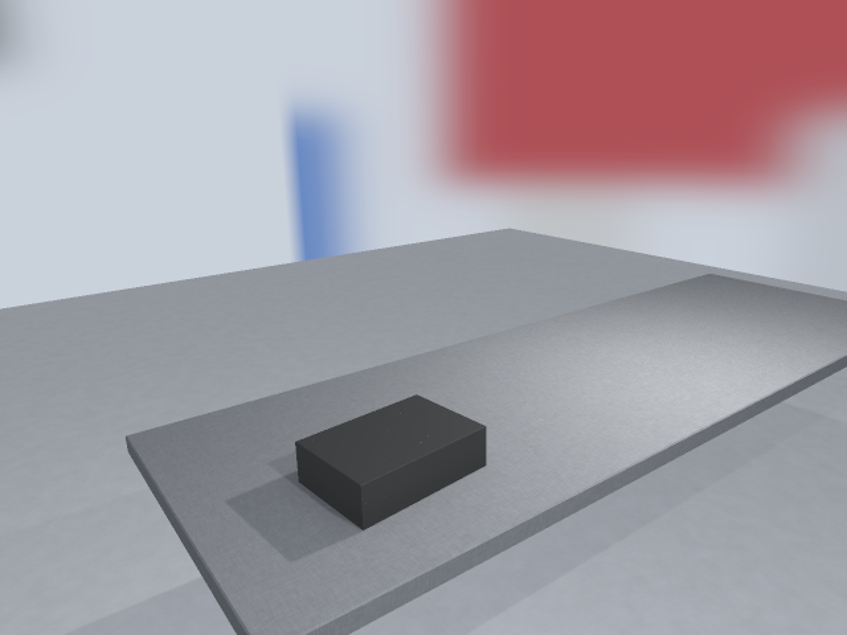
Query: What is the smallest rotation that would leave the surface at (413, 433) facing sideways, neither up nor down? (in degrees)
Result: Around 90°
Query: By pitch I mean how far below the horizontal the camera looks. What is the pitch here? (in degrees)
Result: Around 18°
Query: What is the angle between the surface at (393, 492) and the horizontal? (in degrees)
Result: Around 90°
